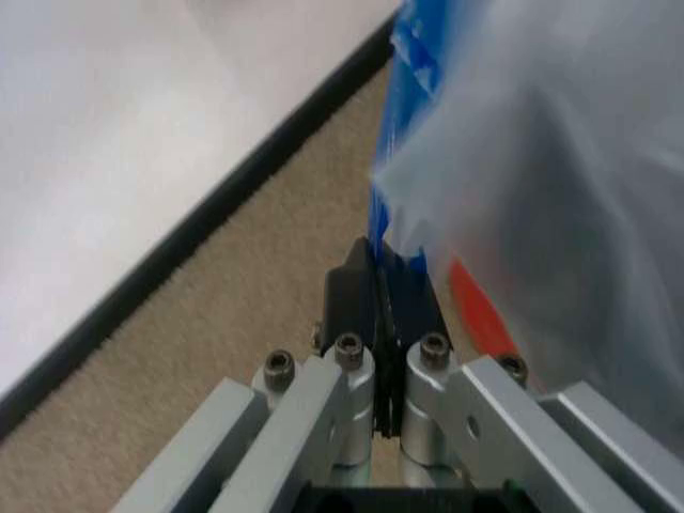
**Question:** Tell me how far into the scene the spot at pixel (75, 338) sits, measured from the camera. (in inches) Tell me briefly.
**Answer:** The spot at pixel (75, 338) lies at roughly 17.0 inches from the camera.

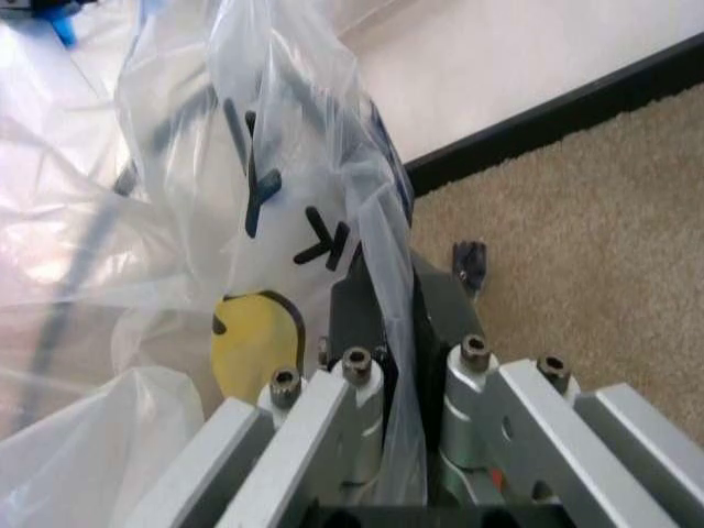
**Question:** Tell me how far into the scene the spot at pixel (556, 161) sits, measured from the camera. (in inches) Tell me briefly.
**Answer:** The spot at pixel (556, 161) lies at roughly 17.8 inches from the camera.

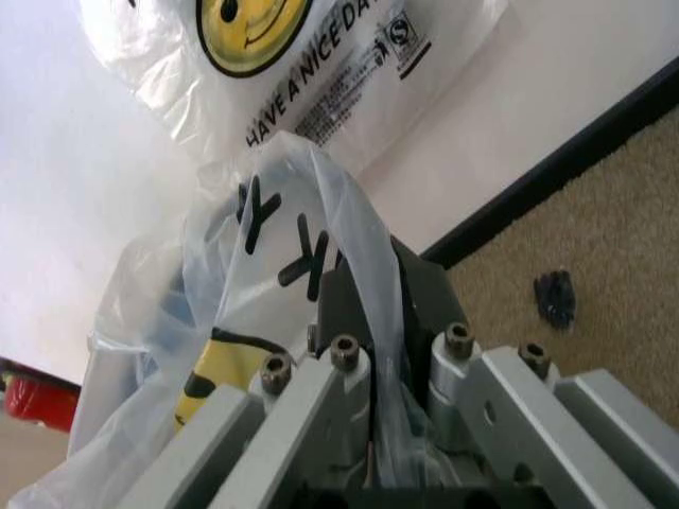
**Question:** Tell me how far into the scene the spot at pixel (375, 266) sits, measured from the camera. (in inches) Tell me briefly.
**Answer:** The spot at pixel (375, 266) lies at roughly 4.3 inches from the camera.

